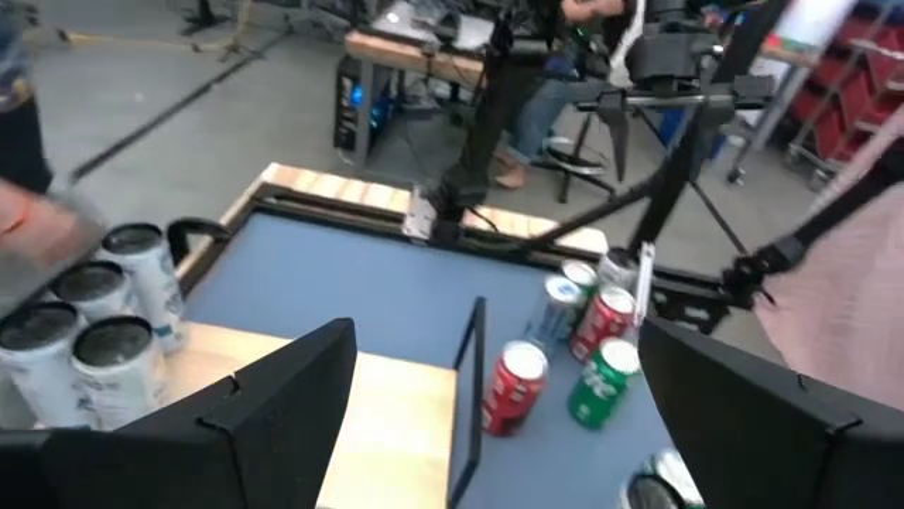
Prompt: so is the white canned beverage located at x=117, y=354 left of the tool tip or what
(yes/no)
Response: yes

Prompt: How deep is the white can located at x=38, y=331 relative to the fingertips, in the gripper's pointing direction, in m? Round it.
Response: 0.22

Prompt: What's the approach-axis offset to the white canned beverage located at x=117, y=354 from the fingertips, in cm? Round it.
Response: 22

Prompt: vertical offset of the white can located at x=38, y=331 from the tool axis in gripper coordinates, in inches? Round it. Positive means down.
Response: 5

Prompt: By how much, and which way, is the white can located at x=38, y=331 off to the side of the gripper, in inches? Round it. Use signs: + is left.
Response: 14

